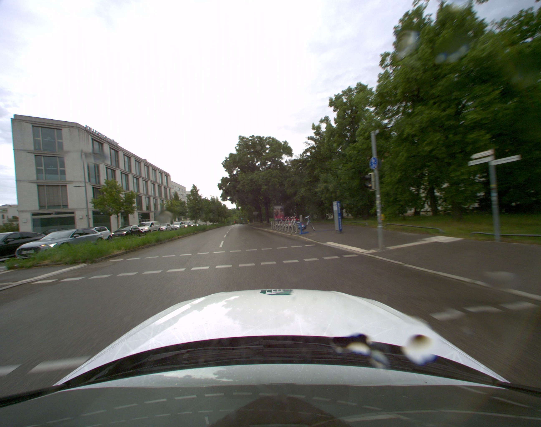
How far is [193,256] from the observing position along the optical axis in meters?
8.16

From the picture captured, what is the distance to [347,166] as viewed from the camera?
1726 centimetres

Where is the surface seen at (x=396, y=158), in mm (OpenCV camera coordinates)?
(6983, -3044, 11529)

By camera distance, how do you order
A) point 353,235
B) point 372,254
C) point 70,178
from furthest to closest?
point 70,178, point 353,235, point 372,254

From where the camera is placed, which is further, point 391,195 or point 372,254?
point 391,195

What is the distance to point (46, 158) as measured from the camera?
95.5ft

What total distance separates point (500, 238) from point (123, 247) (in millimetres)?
15635

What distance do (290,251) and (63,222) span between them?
119 ft

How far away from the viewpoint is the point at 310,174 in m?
21.2

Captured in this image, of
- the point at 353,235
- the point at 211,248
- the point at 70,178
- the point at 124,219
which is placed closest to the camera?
the point at 211,248

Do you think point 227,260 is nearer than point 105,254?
Yes

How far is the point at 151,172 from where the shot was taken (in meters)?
52.9

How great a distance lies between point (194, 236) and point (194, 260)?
44.6 feet

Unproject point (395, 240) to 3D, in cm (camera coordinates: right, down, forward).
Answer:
(498, 114, 832)

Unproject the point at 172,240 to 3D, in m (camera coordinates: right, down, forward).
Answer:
(-8.26, 2.26, 16.50)

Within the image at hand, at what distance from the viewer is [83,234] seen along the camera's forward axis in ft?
40.7

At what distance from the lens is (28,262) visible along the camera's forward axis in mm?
7883

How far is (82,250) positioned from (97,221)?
57.1m

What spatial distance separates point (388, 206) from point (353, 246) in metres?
8.92

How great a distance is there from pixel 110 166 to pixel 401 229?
45.1 metres

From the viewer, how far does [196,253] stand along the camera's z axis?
8.80m

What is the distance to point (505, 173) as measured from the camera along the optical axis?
10.3 m
